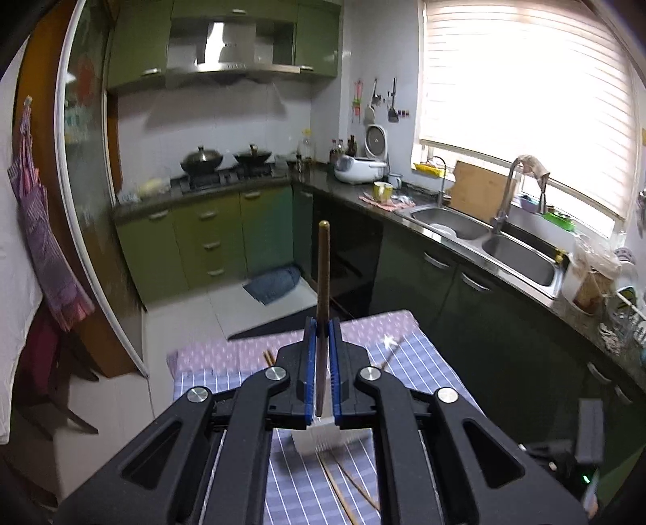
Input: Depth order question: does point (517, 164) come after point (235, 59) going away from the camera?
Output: no
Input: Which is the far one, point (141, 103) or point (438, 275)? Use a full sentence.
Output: As for point (141, 103) and point (438, 275), the farther away is point (141, 103).
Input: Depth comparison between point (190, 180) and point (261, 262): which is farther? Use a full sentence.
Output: Of point (190, 180) and point (261, 262), the one farther from the camera is point (261, 262).
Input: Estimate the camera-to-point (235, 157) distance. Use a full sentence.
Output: The z-distance from the camera to point (235, 157) is 169cm.
